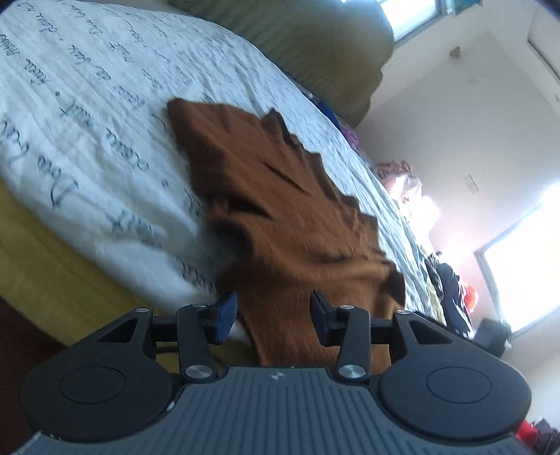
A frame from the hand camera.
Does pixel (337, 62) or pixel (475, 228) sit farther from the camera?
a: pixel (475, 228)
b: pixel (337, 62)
a
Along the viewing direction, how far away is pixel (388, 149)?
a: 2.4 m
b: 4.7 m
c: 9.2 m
a
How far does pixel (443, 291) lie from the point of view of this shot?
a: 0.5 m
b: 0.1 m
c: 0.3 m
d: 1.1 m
d
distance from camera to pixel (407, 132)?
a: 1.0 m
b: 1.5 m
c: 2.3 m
c
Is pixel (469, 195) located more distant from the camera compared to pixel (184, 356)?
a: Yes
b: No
a
